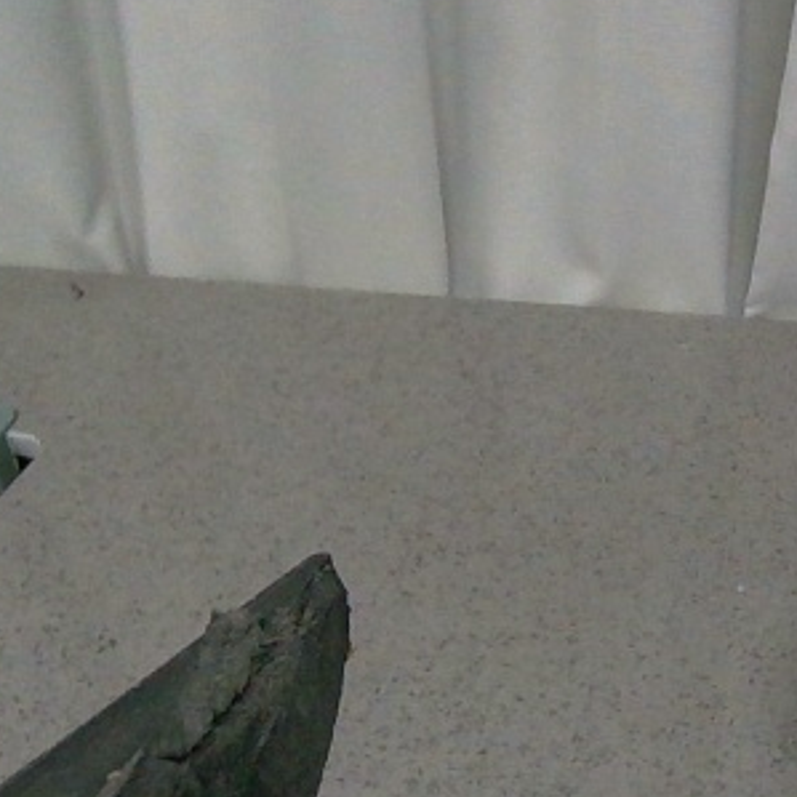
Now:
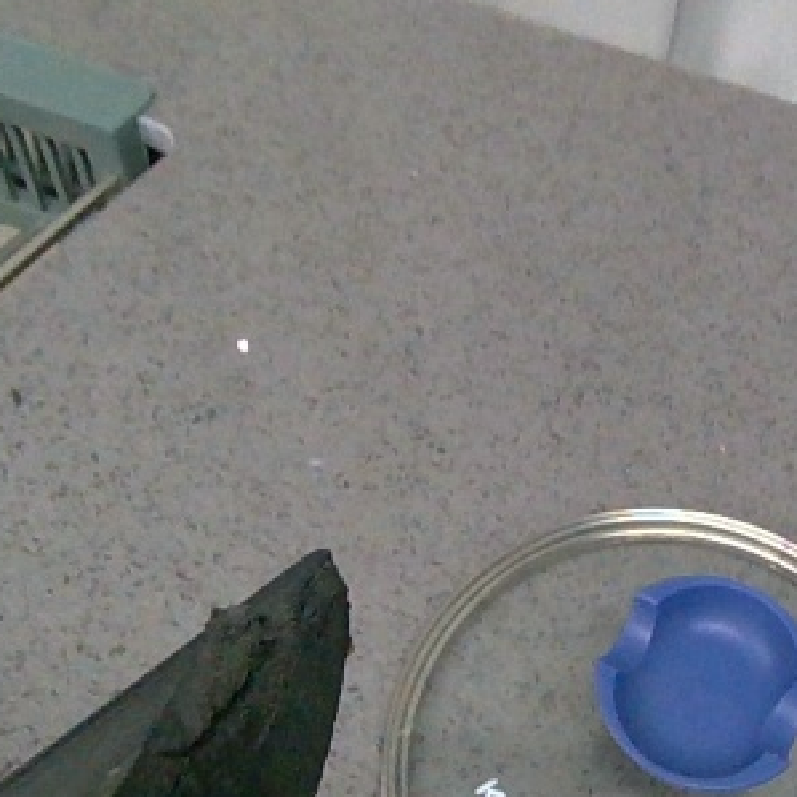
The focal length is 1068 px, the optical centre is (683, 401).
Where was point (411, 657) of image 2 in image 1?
hidden
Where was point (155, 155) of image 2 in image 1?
[25, 461]
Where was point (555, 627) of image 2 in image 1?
[428, 731]
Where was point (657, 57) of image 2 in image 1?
[440, 294]
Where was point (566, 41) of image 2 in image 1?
[362, 298]
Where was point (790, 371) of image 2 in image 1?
[588, 503]
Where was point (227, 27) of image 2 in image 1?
[71, 348]
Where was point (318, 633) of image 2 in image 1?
on the gripper
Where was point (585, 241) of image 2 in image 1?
[404, 444]
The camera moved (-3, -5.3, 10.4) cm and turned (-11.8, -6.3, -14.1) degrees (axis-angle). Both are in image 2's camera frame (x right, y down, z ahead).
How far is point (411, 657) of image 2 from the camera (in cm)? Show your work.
In image 1: hidden, so can't triangulate
Depth ≈ 31.8 cm
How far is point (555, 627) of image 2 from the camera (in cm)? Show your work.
In image 1: (428, 731)
Lens distortion: small
With the camera's turn undone = (428, 731) rotated by (11.8, 6.3, 14.1) degrees = (513, 446)
Disparity in y = 446 - 627 = -181 px
Pixels from centre = 446 - 401 = 45 px
Depth = (focal length · move down - pixels from centre · move ahead) / disparity = (1068 · (-5.3) - 45 · 10.4) / (-181) = (-5660.4 - 468) / (-181) = -6128.4 / (-181) = 33.9 cm
